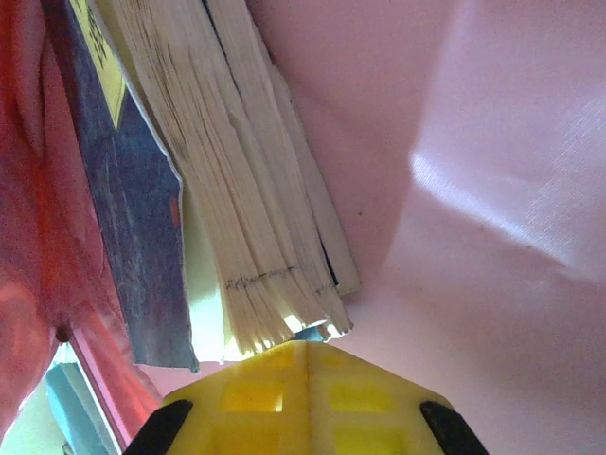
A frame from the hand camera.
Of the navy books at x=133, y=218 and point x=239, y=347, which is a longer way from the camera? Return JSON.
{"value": "navy books at x=133, y=218"}
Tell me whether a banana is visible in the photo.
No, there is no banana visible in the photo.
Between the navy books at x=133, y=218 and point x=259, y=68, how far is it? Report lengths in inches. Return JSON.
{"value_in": 3.1}
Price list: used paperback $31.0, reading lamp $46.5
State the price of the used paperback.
The used paperback costs $31.0.
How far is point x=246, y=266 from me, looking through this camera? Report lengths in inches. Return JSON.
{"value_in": 4.2}
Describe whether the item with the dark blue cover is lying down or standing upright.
lying down
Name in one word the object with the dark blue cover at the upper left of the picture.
Book
